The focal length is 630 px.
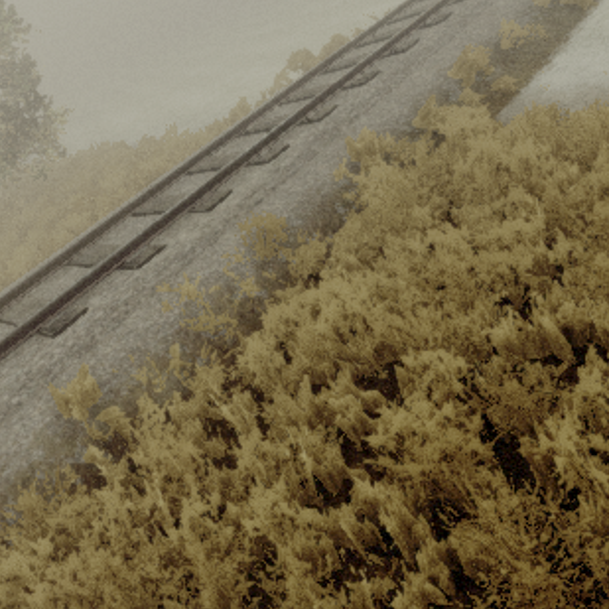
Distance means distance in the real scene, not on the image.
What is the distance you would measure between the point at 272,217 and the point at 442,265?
223 centimetres

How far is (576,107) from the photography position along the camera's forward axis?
871 cm

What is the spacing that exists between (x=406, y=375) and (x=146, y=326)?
302 cm

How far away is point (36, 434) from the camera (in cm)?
586

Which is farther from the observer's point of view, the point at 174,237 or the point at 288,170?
the point at 288,170

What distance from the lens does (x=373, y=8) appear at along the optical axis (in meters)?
25.2

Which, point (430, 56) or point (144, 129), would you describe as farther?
point (144, 129)

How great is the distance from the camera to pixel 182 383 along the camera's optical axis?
5.98 m

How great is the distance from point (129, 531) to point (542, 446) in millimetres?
2879

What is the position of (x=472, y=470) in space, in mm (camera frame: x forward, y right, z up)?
(4222, 948, -957)

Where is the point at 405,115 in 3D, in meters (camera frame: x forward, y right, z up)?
(9.51, 1.42, 2.85)

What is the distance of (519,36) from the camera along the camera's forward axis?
415 inches

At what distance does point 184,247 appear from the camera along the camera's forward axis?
8047 mm

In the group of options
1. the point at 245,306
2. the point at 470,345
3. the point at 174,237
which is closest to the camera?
the point at 470,345

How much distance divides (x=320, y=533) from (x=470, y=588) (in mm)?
877

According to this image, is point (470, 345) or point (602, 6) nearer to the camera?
point (470, 345)

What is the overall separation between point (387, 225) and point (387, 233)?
9cm

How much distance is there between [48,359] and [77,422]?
1.30 m

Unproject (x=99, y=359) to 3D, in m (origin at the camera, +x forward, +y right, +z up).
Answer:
(6.61, -2.23, -0.58)

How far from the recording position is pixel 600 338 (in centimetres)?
505

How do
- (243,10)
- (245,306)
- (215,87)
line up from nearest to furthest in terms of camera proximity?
(245,306) → (215,87) → (243,10)

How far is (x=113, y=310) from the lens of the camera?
288 inches

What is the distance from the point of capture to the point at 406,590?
3859 mm
